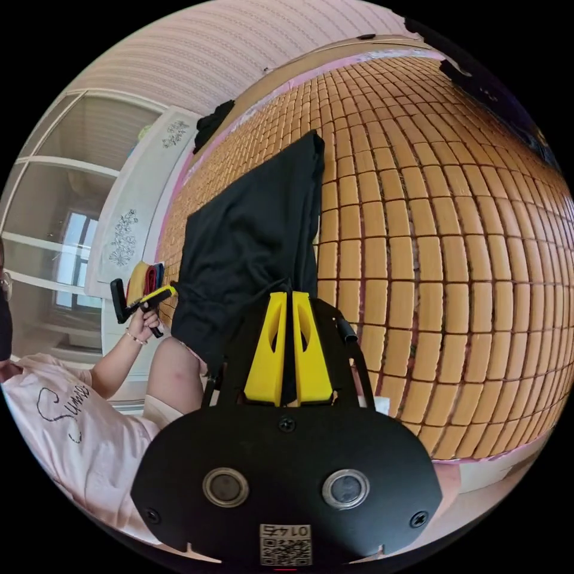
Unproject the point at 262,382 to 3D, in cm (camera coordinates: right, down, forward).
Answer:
(-1.0, 3.6, 6.1)

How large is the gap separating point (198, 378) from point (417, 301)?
56.8 centimetres

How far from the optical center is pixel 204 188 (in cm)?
46.1

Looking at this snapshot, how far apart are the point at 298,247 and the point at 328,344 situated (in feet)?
0.36

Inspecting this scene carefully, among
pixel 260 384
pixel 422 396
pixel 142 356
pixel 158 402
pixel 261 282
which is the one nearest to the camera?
pixel 260 384

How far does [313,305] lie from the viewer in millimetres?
102

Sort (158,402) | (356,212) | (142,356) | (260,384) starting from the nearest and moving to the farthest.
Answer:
1. (260,384)
2. (356,212)
3. (158,402)
4. (142,356)

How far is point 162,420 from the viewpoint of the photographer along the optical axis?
0.26 meters

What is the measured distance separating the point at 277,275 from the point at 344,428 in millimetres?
151

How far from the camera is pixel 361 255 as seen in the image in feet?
0.45

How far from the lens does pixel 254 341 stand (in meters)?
0.08

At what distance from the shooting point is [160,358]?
40.9 centimetres

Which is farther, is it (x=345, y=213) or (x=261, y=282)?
(x=261, y=282)

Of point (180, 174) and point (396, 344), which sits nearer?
point (396, 344)

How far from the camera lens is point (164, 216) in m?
0.92

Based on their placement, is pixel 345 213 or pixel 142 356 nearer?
pixel 345 213

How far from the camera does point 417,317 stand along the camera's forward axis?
10.3cm

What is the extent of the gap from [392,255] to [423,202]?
0.06 metres

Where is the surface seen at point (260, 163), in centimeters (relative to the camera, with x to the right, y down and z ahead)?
(-5.6, -26.2, 27.9)

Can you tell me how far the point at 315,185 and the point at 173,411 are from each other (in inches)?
21.05

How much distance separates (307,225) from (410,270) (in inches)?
4.13

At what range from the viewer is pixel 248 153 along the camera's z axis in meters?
0.32

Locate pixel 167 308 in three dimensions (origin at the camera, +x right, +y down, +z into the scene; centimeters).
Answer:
(-44.0, 5.6, 51.8)
